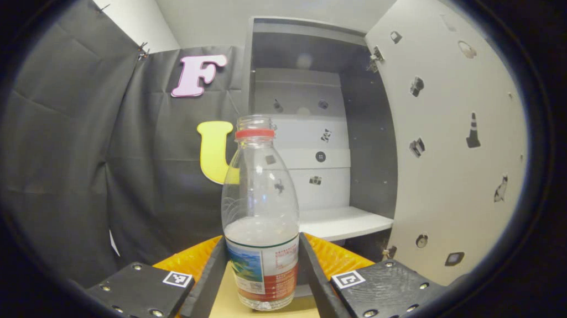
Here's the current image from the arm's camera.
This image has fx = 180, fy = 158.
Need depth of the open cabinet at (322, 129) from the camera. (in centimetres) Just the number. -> 68.0
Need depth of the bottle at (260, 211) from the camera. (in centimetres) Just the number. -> 11.3
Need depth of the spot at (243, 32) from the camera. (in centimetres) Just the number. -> 169.9
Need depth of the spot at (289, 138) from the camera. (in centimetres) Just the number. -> 65.8
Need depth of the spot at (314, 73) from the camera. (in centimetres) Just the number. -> 71.6
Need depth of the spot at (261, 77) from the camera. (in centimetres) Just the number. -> 68.1
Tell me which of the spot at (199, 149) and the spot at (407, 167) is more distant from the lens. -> spot at (199, 149)
